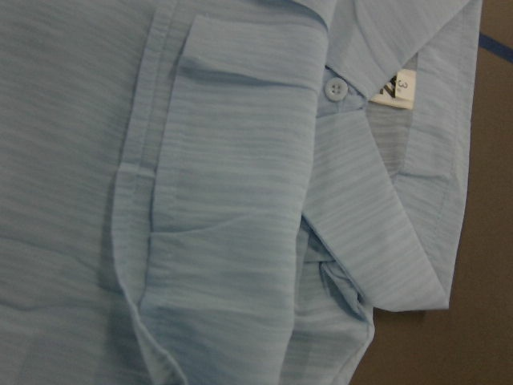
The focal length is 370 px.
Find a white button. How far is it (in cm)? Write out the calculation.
Location: (335, 89)
Opposite edges: (327, 82), (344, 97)
Size in the image = √((344 − 327)² + (97 − 82)²) = 23 px
True size ≈ 1.2 cm
Depth = focal length × true size / size in the image = 370 × 1.2 / 23 = 19.3 cm
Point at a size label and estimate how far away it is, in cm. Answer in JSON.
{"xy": [396, 91], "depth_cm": 20.4}
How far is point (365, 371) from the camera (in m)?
0.176
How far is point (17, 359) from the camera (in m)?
0.138
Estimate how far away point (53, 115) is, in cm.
15.5
